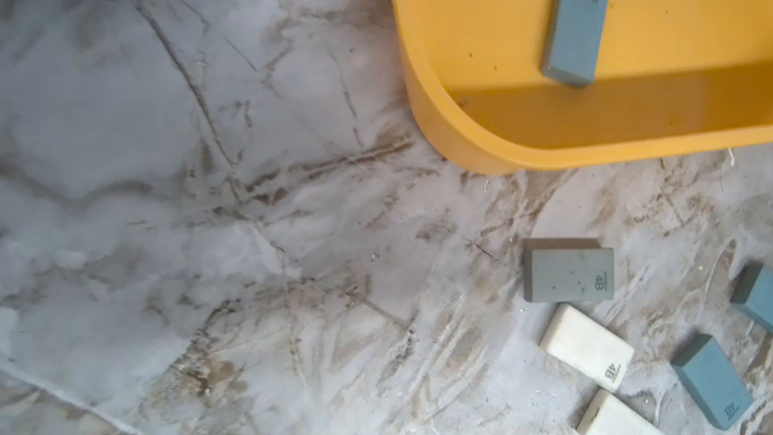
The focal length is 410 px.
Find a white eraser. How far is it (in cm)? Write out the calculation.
Position in the image: (576, 339)
Edges: (550, 323), (625, 370)
Size in pixels = sqrt((625 - 550)^2 + (370 - 323)^2) = 89 px
True size ≈ 4.6 cm
Depth = focal length * true size / size in pixels = 410 * 4.6 / 89 = 21.2 cm
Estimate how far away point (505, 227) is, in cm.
20.3
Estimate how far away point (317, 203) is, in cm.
18.6
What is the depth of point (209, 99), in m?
0.176
